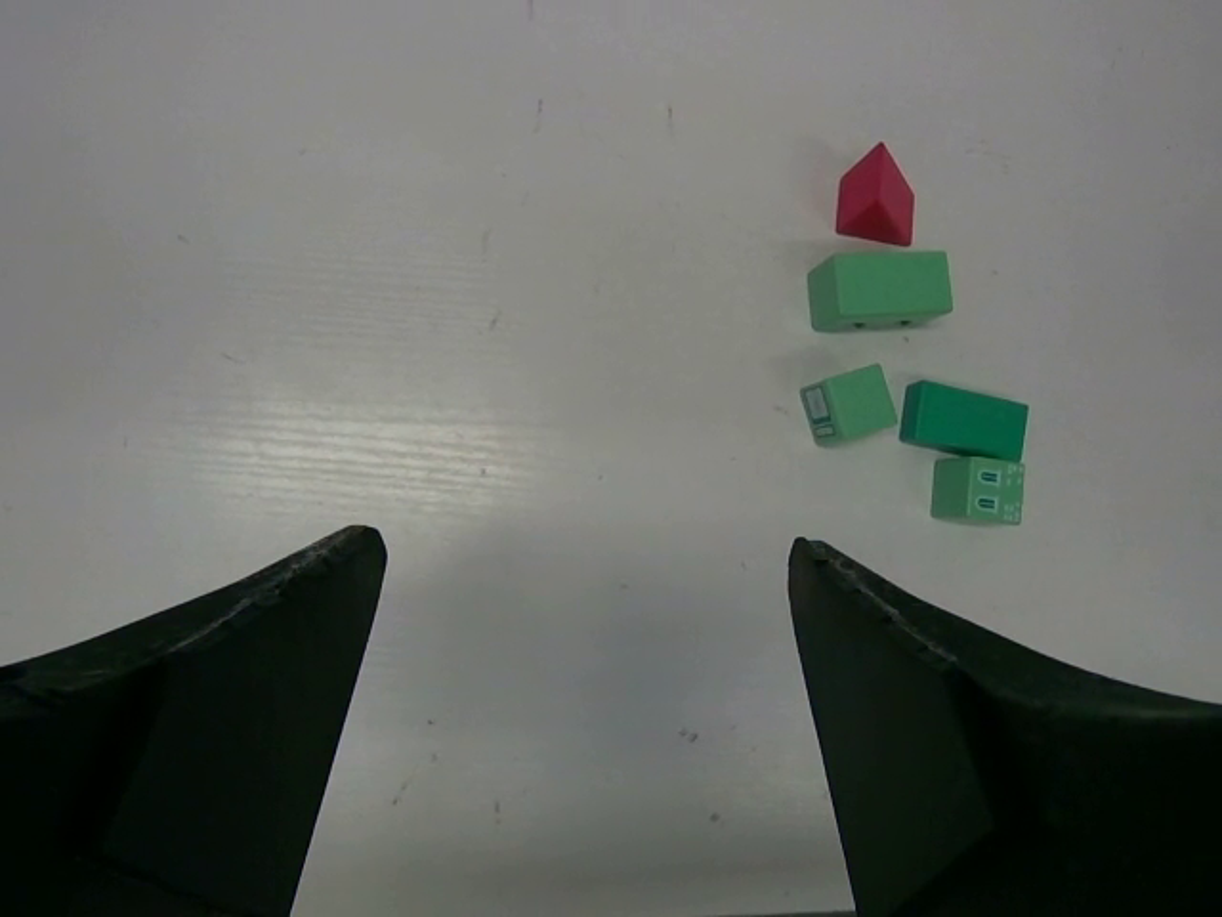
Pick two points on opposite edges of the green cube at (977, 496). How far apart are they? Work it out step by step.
True size ≈ 3.0 cm
Edge pixels: (976, 522), (980, 458)
Apparent size = sqrt((980 - 976)^2 + (522 - 458)^2) = 64 px
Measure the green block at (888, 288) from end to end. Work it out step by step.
True size ≈ 6.4 cm
Edge pixels: (810, 293), (949, 285)
Apparent size = sqrt((949 - 810)^2 + (293 - 285)^2) = 139 px
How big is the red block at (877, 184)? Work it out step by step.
True size ≈ 4.5 cm
Edge pixels: (873, 239), (880, 144)
Apparent size = sqrt((880 - 873)^2 + (239 - 144)^2) = 95 px
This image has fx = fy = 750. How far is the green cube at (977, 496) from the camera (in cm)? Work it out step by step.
Depth = focal length * true size / apparent size = 750 * 3.0 / 64 = 35.2 cm
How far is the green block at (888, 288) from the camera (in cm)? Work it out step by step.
Depth = focal length * true size / apparent size = 750 * 6.4 / 139 = 34.5 cm
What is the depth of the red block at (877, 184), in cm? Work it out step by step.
Depth = focal length * true size / apparent size = 750 * 4.5 / 95 = 35.5 cm
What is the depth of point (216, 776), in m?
0.091
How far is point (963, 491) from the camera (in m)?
0.352
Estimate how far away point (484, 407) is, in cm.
34.2
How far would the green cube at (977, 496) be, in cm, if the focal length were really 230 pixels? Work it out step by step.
Depth = focal length * true size / apparent size = 230 * 3.0 / 64 = 10.8 cm
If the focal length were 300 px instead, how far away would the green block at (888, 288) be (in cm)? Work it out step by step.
Depth = focal length * true size / apparent size = 300 * 6.4 / 139 = 13.8 cm
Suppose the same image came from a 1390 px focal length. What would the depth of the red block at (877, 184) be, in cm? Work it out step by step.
Depth = focal length * true size / apparent size = 1390 * 4.5 / 95 = 65.8 cm
